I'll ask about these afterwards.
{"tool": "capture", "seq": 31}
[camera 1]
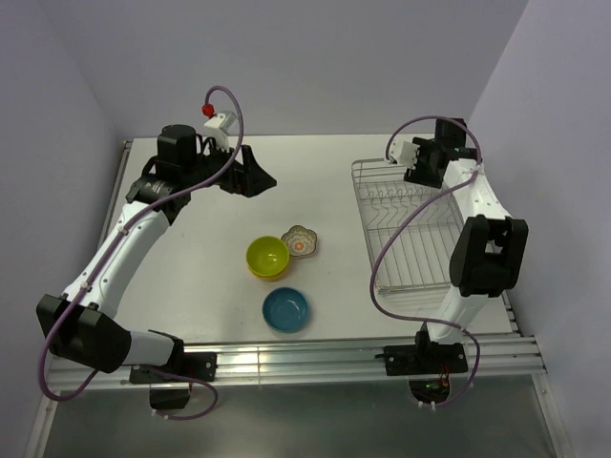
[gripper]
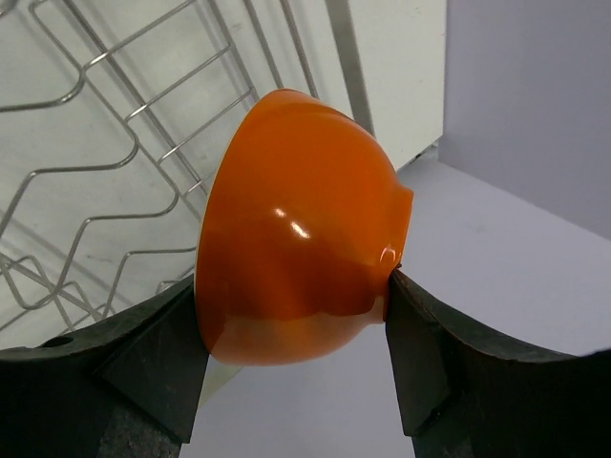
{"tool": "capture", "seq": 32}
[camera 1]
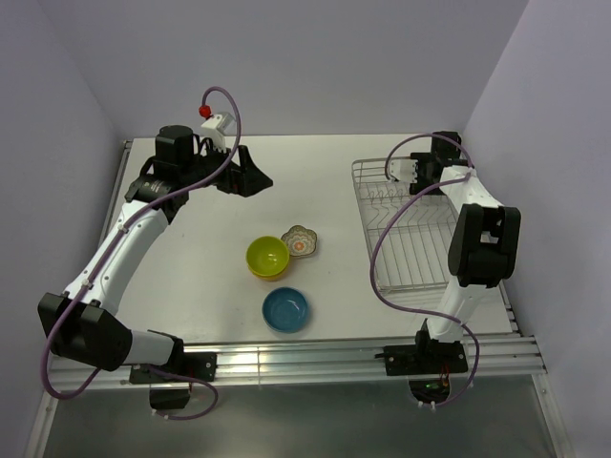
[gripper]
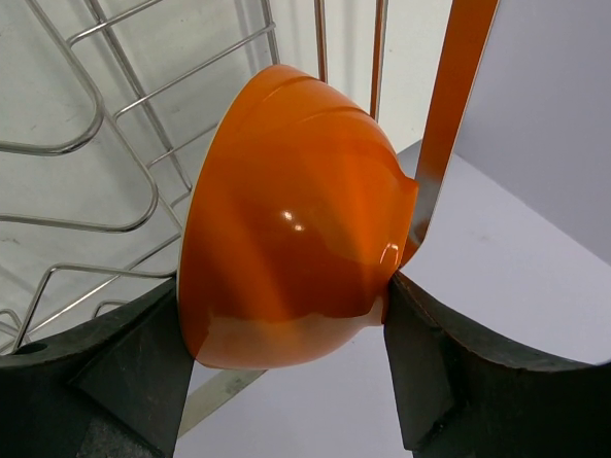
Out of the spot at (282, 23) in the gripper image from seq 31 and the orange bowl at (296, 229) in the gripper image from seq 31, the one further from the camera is the spot at (282, 23) in the gripper image from seq 31.
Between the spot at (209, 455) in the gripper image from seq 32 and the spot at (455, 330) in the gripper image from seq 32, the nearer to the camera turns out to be the spot at (455, 330) in the gripper image from seq 32.
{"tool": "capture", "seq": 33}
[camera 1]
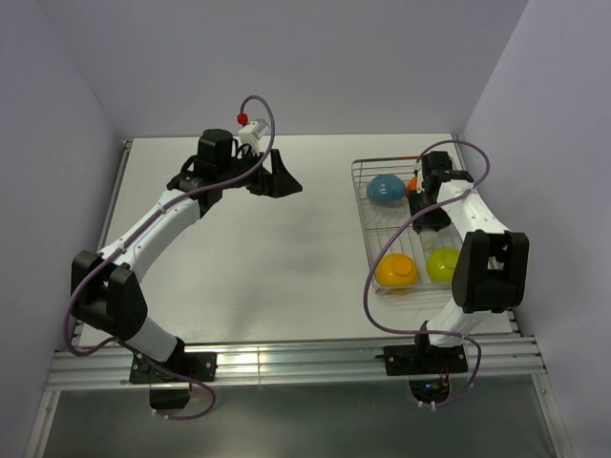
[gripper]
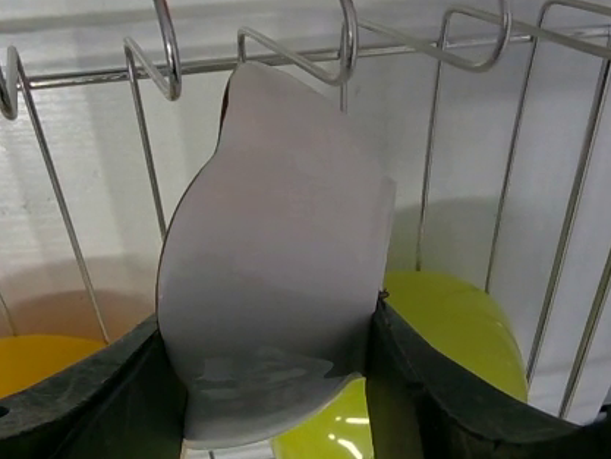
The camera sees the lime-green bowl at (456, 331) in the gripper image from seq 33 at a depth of 19.9cm.
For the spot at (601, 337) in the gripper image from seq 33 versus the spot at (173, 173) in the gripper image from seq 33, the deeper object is the spot at (601, 337) in the gripper image from seq 33.
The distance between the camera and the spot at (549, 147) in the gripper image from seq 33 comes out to 22.6cm.
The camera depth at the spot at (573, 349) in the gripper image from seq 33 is 29.8cm.
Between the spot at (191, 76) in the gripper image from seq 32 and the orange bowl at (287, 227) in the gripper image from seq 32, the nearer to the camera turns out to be the orange bowl at (287, 227) in the gripper image from seq 32.
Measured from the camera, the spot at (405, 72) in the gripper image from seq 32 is 28.9cm away.
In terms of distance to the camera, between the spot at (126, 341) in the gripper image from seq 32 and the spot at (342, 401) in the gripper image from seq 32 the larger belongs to the spot at (342, 401) in the gripper image from seq 32.
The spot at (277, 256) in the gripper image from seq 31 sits 10.8cm from the camera.
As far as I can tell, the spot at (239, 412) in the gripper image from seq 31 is 33.6cm from the camera.
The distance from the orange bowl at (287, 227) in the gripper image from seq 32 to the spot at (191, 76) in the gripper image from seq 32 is 11.8cm.
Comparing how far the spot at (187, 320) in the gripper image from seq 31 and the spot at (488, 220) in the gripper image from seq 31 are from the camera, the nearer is the spot at (187, 320) in the gripper image from seq 31.
